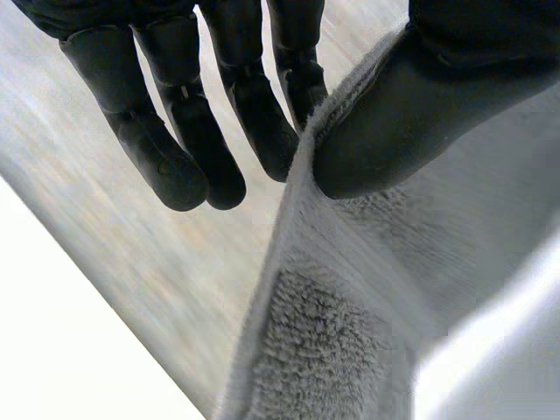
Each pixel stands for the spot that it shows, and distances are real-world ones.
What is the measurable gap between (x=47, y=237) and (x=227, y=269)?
29.6 centimetres

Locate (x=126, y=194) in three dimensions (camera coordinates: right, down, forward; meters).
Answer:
(-0.251, -0.030, 0.557)

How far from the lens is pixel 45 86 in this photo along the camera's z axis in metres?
0.567

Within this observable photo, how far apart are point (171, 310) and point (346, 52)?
0.517m

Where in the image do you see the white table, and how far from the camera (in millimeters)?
(61, 341), 531 millimeters

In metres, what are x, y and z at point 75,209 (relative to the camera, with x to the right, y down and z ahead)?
(-0.335, -0.005, 0.557)

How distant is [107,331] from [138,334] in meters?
0.049

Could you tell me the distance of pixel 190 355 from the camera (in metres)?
0.541

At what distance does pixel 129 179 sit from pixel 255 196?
0.682 ft

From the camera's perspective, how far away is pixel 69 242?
554mm

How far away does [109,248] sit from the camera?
553 millimetres

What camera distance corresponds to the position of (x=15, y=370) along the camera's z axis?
0.518 metres

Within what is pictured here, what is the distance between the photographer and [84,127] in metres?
0.563

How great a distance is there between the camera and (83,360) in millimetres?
530

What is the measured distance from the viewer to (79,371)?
52.8 cm
